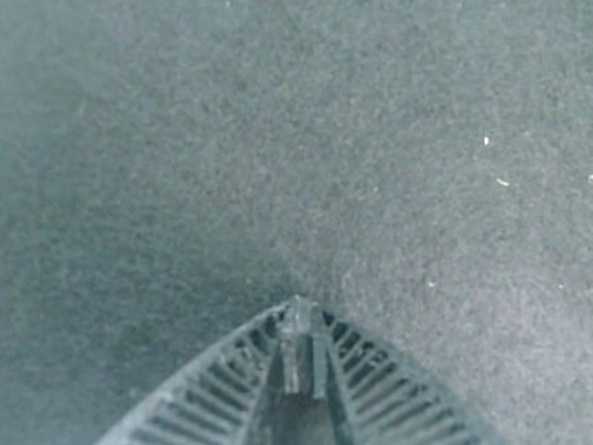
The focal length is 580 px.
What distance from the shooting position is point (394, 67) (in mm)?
146

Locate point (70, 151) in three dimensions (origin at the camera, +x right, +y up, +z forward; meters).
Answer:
(-0.053, 0.017, 0.146)

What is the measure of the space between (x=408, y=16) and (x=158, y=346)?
10.2cm

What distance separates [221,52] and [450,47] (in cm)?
5.8

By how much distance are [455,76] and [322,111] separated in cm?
3.5

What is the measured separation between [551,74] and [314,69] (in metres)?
0.06

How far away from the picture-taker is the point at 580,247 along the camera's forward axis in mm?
140

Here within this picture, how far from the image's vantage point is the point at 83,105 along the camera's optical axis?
147 mm

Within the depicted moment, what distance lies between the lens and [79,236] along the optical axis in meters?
0.14

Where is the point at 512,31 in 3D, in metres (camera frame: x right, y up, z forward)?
(0.055, 0.049, 0.146)

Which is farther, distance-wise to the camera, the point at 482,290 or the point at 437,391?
the point at 482,290

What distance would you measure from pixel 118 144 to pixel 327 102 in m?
0.05

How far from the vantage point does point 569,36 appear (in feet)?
0.48

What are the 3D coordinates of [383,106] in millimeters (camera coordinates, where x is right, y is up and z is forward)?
(22, 29, 145)

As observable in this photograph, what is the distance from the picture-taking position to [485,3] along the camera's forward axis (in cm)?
14.7

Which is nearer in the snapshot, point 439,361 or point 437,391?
point 437,391

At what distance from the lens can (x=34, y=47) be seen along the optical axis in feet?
0.48

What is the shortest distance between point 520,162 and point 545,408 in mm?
61

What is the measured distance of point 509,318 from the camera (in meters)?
0.14

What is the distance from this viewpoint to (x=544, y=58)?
0.14 meters

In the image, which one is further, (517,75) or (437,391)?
(517,75)
